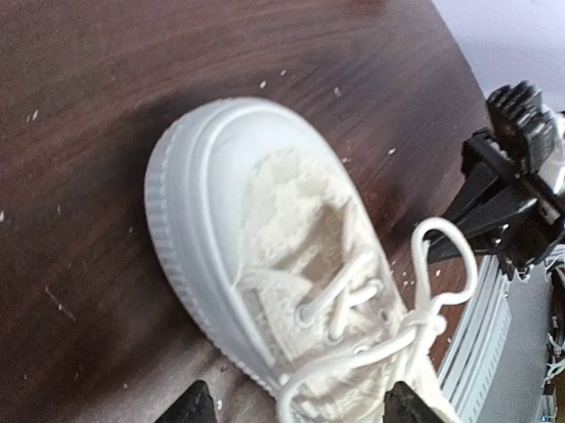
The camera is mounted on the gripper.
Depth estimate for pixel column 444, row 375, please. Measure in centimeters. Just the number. 25.5
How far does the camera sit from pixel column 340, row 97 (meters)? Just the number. 0.235
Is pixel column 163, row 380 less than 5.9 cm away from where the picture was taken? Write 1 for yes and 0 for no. 0
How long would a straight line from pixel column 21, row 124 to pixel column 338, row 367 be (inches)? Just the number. 6.6
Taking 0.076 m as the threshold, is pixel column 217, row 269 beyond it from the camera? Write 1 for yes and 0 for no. 1
